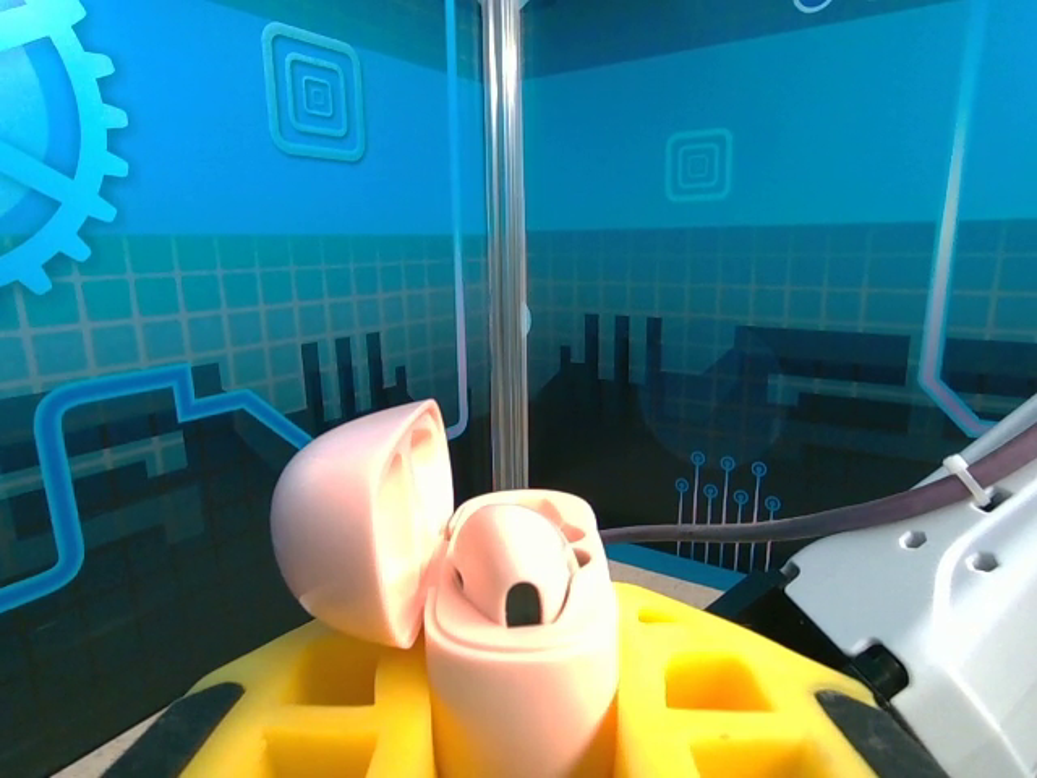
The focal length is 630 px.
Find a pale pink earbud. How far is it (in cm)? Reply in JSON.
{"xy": [516, 581], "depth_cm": 6.0}
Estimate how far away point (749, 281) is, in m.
0.700
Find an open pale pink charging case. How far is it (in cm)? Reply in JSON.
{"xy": [519, 649], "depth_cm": 5.6}
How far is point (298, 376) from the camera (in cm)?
63.2
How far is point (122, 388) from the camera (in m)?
0.497
